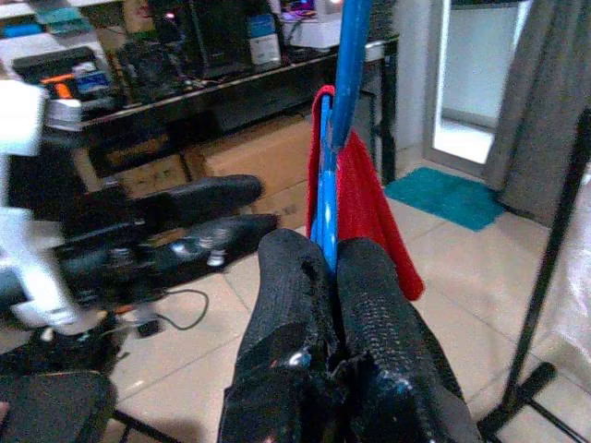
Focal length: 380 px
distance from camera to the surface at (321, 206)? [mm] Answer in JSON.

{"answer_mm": 101}

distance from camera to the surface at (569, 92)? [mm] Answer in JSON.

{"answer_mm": 1080}

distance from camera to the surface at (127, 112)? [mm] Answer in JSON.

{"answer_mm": 1101}

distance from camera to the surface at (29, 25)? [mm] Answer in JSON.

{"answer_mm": 1166}

